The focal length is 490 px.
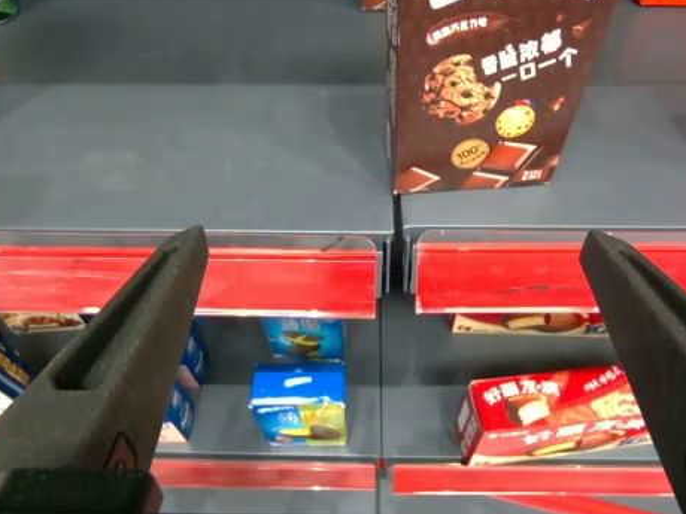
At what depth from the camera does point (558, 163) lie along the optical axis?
312mm

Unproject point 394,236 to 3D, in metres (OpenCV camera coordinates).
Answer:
(0.030, -0.012, 0.282)

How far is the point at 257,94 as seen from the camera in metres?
0.355

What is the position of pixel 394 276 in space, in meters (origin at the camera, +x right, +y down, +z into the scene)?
(0.035, 0.013, 0.325)

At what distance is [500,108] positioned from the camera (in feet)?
0.822

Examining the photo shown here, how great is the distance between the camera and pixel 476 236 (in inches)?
11.05

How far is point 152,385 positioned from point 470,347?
2.187 feet

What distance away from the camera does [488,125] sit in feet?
0.850

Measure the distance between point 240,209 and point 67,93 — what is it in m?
0.183

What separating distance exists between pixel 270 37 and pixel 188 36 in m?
0.068

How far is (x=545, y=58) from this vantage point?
9.12 inches

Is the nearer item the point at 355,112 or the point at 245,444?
the point at 355,112

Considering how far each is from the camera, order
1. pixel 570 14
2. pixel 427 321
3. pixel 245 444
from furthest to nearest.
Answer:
pixel 427 321 > pixel 245 444 > pixel 570 14

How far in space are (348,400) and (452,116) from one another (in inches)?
20.01

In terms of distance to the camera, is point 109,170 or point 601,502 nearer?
point 109,170

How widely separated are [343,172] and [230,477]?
501 millimetres

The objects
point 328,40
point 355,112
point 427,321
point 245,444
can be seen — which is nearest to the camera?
point 355,112

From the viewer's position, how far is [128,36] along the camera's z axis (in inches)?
16.10

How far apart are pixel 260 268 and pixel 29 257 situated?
0.411 feet

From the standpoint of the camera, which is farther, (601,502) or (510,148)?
(601,502)

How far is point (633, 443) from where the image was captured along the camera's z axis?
619 mm

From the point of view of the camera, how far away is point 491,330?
2.361 ft

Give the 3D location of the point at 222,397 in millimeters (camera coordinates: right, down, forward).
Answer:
(-162, 190, 668)
